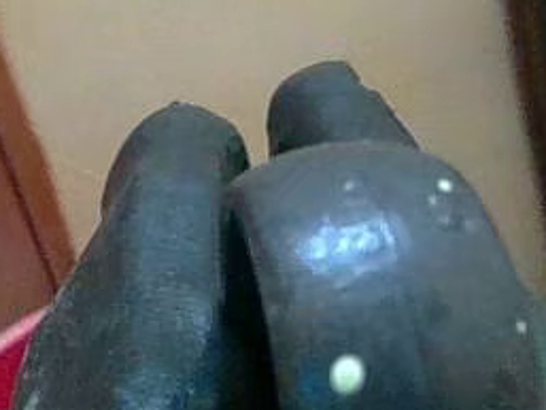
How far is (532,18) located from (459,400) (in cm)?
61.3

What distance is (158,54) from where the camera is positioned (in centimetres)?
70.0

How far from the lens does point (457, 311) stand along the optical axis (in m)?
0.073

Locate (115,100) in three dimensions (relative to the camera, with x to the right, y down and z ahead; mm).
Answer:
(-134, -89, 732)

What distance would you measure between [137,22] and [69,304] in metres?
0.639

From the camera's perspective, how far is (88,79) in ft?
2.355

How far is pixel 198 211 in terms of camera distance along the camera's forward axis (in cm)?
7.1

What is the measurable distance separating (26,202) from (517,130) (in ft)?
1.459

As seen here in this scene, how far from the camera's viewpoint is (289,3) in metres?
0.670

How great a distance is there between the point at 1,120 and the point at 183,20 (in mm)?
192

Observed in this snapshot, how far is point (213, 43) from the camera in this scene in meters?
0.694

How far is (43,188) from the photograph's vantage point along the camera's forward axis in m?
0.792

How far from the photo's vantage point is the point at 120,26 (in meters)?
0.683

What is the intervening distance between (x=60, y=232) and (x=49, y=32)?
218 millimetres

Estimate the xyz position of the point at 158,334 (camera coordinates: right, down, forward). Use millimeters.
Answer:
(-8, 9, 65)

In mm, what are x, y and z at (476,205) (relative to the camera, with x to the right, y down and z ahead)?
(18, 0, 77)

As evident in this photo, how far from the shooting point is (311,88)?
9.7 cm
